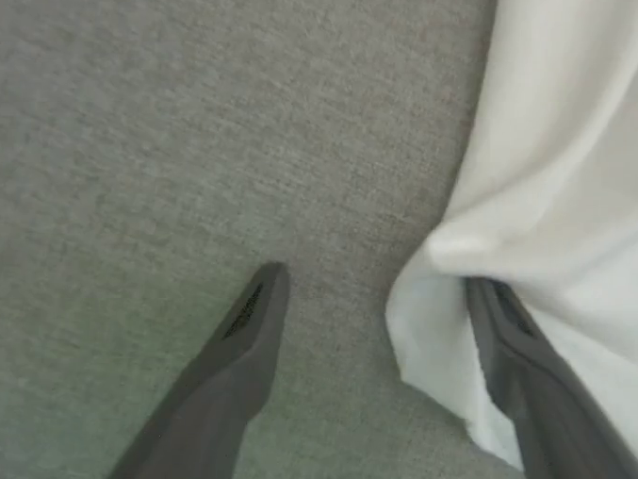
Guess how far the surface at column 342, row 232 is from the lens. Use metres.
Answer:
0.118 metres
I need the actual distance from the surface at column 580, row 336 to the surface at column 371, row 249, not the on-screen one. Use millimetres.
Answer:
63 millimetres
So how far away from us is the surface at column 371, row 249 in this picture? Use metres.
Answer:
0.119 metres
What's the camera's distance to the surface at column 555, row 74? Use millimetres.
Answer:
115 millimetres
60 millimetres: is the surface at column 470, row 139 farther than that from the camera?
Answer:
yes
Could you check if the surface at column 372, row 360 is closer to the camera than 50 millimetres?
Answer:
no
